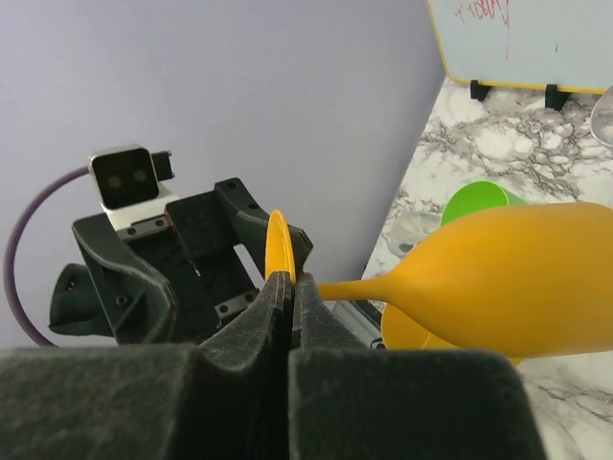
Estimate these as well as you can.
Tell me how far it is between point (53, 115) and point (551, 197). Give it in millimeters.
737 millimeters
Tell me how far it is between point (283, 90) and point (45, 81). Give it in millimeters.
381 millimeters
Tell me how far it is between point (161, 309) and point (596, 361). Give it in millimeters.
444 millimeters
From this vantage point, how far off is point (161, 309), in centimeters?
17.2 centimeters
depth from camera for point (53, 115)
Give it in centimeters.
58.1 centimeters
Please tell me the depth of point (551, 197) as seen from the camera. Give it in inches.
19.1 inches
